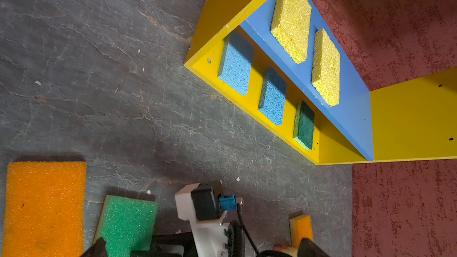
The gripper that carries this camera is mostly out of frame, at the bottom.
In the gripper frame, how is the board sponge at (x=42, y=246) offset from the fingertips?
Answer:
6.4 in to the left, then 3.6 in down, then 2.8 in forward.
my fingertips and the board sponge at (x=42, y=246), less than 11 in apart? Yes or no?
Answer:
Yes.
